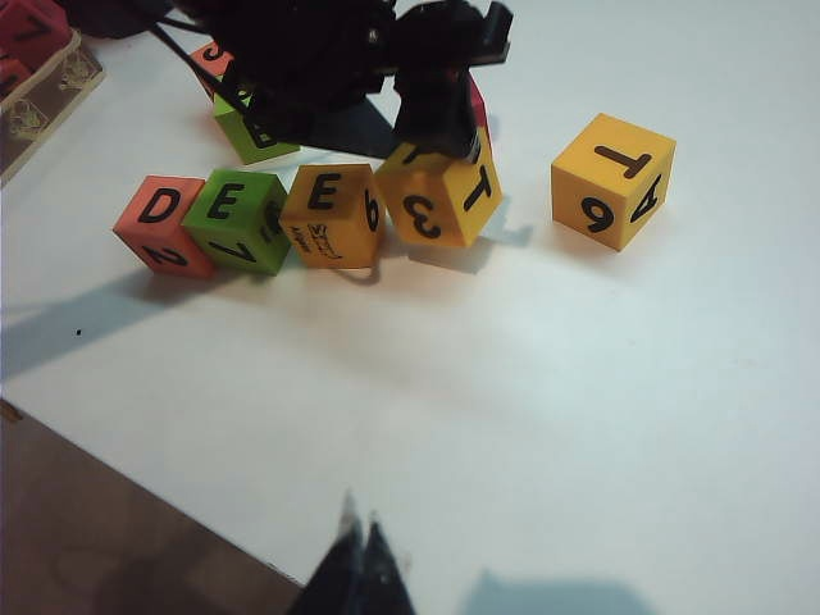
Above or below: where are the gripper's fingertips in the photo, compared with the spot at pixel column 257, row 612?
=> above
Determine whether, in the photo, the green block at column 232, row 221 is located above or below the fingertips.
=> above
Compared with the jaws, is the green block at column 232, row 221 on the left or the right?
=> left
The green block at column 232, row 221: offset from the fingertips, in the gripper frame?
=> 11.6 centimetres left; 6.8 centimetres down; 28.3 centimetres forward
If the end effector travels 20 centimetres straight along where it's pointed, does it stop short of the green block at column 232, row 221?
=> yes
